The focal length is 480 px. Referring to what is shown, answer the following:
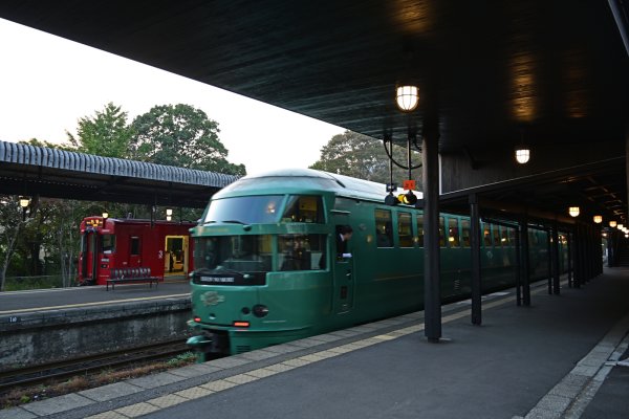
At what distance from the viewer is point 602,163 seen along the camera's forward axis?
9.21 m

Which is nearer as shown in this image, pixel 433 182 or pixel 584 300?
pixel 433 182

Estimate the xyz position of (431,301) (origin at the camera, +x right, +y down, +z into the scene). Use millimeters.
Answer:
(2038, 1599, 8414)

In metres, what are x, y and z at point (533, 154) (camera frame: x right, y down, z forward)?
(4.89, -1.23, 10.80)

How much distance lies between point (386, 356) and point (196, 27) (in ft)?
16.6

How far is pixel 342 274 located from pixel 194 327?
2923mm

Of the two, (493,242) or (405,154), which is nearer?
(493,242)

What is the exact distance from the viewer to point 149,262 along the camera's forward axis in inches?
894

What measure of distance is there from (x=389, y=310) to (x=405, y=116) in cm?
457

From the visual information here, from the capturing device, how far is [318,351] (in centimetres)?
731

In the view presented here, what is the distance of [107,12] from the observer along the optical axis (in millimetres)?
4836

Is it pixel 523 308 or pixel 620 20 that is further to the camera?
pixel 523 308

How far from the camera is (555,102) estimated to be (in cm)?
756

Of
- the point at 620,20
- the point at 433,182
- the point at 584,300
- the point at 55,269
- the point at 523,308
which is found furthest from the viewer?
the point at 55,269

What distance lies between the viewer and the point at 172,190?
2177 centimetres

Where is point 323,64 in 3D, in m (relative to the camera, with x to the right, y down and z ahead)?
(0.12, -1.89, 6.28)

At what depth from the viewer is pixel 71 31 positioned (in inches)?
206

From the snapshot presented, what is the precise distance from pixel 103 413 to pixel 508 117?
764 centimetres

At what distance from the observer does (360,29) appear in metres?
5.27

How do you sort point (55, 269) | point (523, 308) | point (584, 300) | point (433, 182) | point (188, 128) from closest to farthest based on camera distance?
point (433, 182), point (523, 308), point (584, 300), point (55, 269), point (188, 128)

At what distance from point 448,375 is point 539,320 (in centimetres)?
558

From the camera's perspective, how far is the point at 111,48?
18.7 feet

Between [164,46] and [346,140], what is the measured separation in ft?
155
